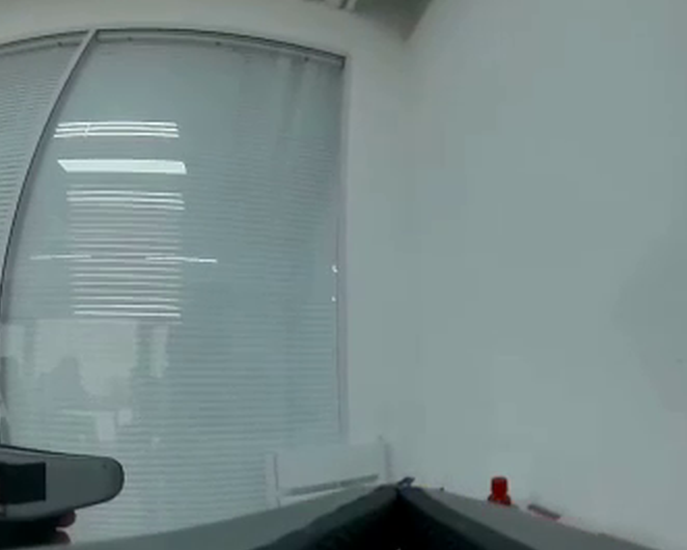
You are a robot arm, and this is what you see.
Which object has the greater depth, the point at (488, 133) or the point at (156, 297)? The point at (156, 297) is farther.
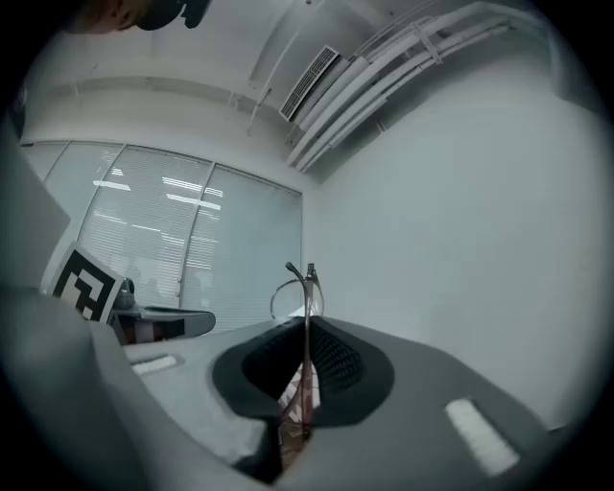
Which object has the greater depth, the point at (334, 169) or the point at (286, 117)? The point at (334, 169) is farther.
